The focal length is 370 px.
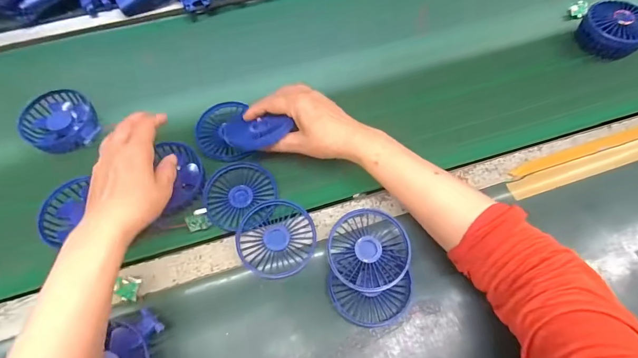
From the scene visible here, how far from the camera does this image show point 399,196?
389 millimetres

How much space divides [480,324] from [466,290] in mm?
35

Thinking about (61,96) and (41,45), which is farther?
(41,45)

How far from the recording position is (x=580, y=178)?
0.43 metres

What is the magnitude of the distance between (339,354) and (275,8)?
0.60m

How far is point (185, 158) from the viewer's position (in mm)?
467

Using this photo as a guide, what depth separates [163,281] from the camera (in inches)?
15.96

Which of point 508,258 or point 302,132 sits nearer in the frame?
point 508,258

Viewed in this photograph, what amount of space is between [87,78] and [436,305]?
2.278 feet

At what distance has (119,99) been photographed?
720mm

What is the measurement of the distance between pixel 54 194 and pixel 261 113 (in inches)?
10.24

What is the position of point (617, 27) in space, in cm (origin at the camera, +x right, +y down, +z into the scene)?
(40.1, -20.3, 49.5)

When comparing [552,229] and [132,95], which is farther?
[132,95]

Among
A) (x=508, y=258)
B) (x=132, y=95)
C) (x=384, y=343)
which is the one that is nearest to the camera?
(x=508, y=258)

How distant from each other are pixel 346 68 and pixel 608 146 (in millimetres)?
409

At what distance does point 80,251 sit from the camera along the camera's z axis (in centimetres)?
30.3

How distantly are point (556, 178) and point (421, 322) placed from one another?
0.759 feet

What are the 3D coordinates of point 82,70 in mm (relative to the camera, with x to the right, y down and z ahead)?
(-427, -197, 666)

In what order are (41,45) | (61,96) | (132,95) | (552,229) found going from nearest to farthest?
(552,229), (61,96), (41,45), (132,95)

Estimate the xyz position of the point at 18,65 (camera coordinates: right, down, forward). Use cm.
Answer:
(-50.1, -19.0, 61.4)

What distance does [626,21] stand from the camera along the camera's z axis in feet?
1.60

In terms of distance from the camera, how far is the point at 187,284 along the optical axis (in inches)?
15.98

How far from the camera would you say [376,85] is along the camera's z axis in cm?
63.2
